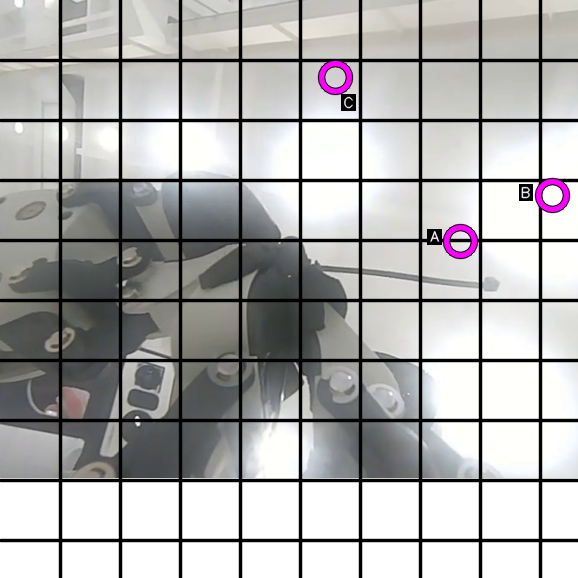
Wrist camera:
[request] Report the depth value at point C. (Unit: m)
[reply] Around 7.11 m
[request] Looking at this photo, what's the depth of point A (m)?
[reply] Around 5.74 m
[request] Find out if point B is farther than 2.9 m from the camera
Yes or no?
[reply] Yes
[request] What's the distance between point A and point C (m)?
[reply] Around 3.56 m
